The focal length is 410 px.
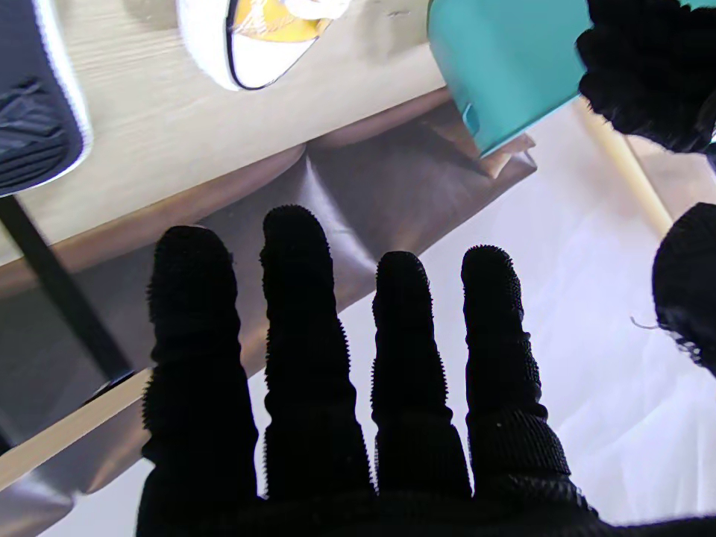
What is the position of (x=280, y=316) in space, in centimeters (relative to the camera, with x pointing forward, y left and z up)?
(9.6, 1.8, -1.1)

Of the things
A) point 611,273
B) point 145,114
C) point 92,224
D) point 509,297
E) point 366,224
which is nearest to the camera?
point 509,297

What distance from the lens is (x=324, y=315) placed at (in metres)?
0.10

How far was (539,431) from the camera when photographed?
0.310ft

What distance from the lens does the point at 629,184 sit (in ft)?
2.70

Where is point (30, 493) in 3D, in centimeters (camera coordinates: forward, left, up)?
(38.0, 28.8, -19.8)

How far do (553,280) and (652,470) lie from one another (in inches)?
13.73

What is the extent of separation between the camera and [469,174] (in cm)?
66.8

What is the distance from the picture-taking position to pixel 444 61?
39.2cm

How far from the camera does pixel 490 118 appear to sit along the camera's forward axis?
0.37m

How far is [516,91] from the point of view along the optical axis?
0.34 meters

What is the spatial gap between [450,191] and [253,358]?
387 mm

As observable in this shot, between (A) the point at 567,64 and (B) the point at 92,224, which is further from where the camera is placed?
(B) the point at 92,224

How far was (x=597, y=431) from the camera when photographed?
2.028 feet

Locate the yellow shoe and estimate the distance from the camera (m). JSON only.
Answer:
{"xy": [261, 30], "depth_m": 0.204}

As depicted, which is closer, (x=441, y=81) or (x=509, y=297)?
(x=509, y=297)

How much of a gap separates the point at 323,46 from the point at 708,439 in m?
0.92

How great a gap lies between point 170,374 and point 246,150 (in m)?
0.40
